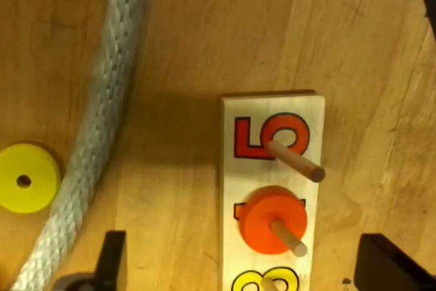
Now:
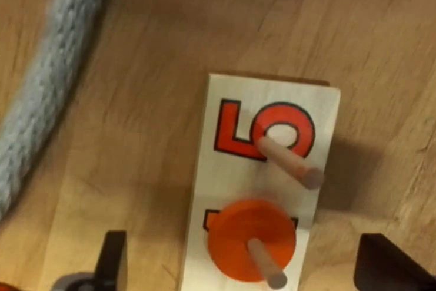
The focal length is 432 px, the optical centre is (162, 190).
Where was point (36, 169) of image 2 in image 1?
[97, 194]
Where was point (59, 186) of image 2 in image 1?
[115, 203]
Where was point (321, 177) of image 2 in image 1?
[322, 171]
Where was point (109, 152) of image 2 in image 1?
[151, 171]
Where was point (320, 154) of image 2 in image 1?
[316, 147]
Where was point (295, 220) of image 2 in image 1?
[303, 200]
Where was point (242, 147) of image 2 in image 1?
[256, 151]
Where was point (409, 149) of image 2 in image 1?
[383, 130]
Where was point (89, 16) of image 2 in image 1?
[127, 72]
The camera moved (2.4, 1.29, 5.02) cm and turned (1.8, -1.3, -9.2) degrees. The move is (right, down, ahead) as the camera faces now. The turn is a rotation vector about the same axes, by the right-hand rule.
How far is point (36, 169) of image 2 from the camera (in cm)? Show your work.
Match in image 1: (97, 194)
Lens distortion: small
Corrected for the turn = (97, 194) rotated by (-1.8, 1.3, 9.2) degrees = (106, 198)
Parallax in x = 106 − 36 = 70 px
Pixels from centre = 106 − 162 = -56 px
Depth = (focal length × move right − pixels from centre × move ahead) / parallax = (432 × 2.4 − (-56) × 5.02) / 70 = (1036.8 − (-281.12)) / 70 = 1317.92 / 70 = 18.8 cm
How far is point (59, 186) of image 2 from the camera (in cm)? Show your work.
Match in image 1: (115, 203)
Lens distortion: small
Corrected for the turn = (115, 203) rotated by (-1.8, 1.3, 9.2) degrees = (122, 210)
Parallax in x = 122 − 59 = 63 px
Pixels from centre = 122 − 162 = -40 px
Depth = (focal length × move right − pixels from centre × move ahead) / parallax = (432 × 2.4 − (-40) × 5.02) / 63 = (1036.8 − (-200.8)) / 63 = 1237.6 / 63 = 19.6 cm
